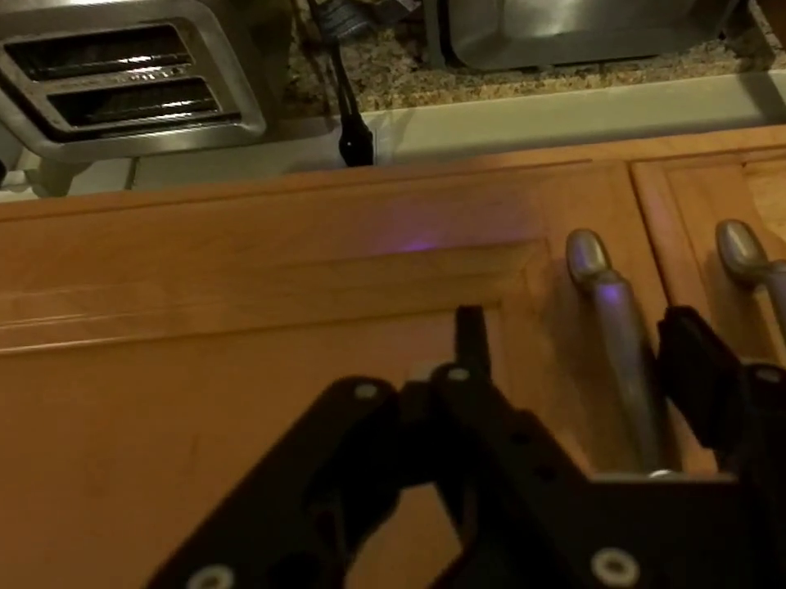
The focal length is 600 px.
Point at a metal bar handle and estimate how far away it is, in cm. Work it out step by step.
Pixel: (629, 355)
Edge pixels: (607, 357), (649, 342)
Size in the image = √((649 - 607)² + (357 - 342)²) = 45 px
Physical size ≈ 1.3 cm
Depth = focal length · physical size / size in the image = 600 · 1.3 / 45 = 17.3 cm
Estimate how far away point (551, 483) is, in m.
0.086
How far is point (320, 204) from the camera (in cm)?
24.3
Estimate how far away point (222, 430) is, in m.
0.197
